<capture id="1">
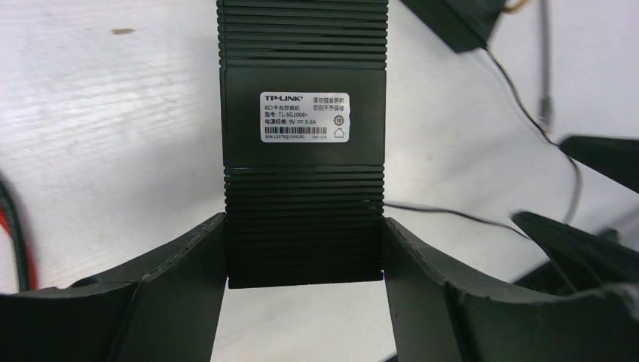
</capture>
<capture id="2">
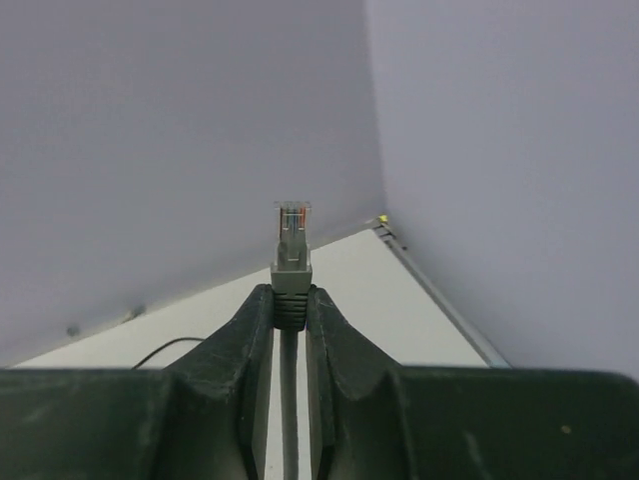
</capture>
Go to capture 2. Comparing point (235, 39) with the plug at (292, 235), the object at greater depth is point (235, 39).
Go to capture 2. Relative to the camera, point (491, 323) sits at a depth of 62.6 cm.
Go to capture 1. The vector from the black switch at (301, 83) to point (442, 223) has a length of 27.2 cm.
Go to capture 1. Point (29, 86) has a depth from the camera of 19.3 cm.
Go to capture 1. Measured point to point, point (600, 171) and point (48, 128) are 34.9 cm apart.
